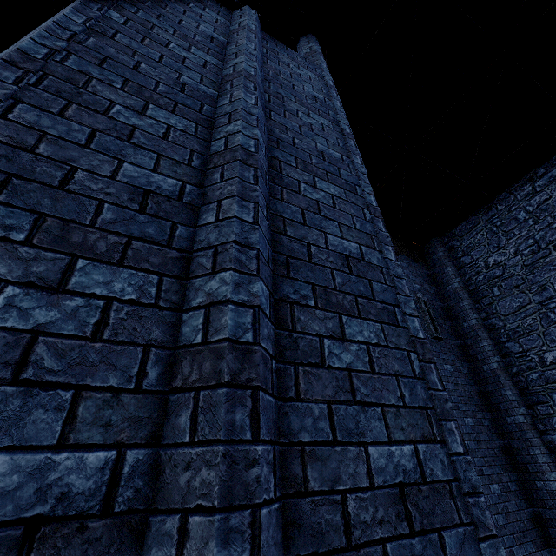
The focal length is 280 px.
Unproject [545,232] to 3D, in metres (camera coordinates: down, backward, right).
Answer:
(-1.40, -8.55, 8.22)

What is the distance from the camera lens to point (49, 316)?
43.3 inches

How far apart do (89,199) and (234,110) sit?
1.50 metres

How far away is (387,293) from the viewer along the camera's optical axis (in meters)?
2.25

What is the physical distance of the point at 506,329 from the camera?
8.88m

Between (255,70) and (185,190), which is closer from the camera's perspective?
(185,190)

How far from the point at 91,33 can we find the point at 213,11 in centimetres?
248

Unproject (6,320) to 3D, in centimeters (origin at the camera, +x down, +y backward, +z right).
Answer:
(16, -103, -101)

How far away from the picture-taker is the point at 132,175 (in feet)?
5.47

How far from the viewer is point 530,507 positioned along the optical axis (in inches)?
282

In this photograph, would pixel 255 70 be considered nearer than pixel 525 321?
Yes

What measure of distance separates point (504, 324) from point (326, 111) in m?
9.18

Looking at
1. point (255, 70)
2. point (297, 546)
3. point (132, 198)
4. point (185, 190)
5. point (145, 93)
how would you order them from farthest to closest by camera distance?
1. point (255, 70)
2. point (145, 93)
3. point (185, 190)
4. point (132, 198)
5. point (297, 546)

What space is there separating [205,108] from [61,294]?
6.72ft

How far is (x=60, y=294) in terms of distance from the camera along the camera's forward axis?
3.80 feet

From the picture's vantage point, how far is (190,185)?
1854 mm

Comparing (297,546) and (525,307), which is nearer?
(297,546)

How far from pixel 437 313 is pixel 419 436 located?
9.74 meters

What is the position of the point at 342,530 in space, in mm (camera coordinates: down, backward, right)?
(1071, -1180, 275)

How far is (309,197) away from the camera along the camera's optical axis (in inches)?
97.1

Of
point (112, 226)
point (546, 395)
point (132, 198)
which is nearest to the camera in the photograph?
point (112, 226)

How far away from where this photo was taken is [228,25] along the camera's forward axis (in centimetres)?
389

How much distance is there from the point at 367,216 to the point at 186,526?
8.69ft
